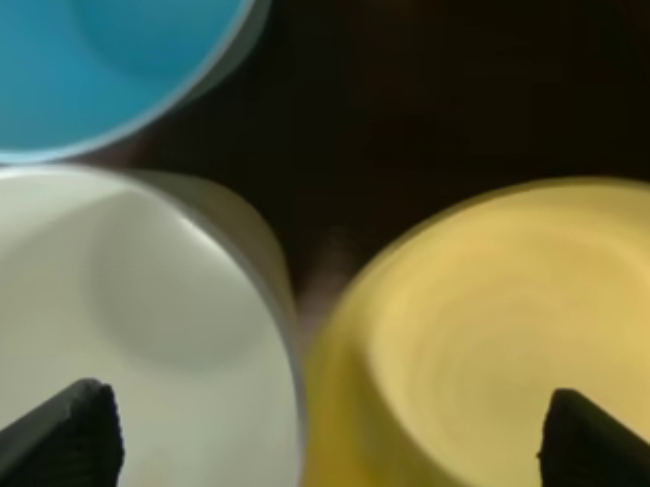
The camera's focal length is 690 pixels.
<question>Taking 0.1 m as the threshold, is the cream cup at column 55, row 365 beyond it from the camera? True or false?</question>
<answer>True.</answer>
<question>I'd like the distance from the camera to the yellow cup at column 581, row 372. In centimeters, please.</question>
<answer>18.6 cm.</answer>
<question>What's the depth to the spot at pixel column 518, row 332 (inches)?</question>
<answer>7.3 in.</answer>
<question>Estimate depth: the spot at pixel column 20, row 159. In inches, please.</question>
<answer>3.8 in.</answer>
